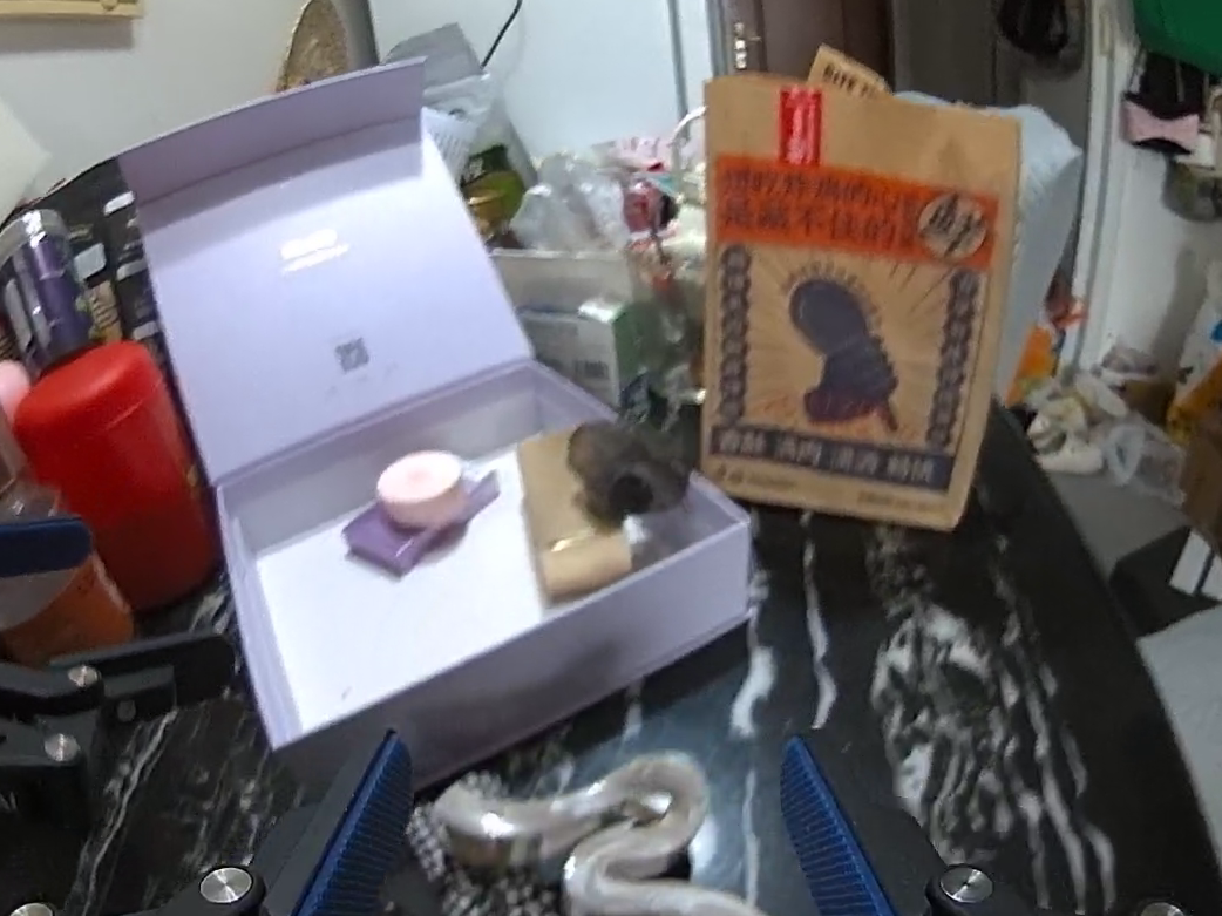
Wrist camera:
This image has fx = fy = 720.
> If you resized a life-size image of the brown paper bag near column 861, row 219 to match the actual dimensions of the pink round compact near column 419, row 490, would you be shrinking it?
yes
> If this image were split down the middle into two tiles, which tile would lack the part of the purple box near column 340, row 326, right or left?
right
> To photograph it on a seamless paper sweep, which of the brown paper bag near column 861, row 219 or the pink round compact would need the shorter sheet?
the pink round compact
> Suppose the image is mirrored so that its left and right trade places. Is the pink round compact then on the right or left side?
right
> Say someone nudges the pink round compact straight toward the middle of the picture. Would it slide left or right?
right
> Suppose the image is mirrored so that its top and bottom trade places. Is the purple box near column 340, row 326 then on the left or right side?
left
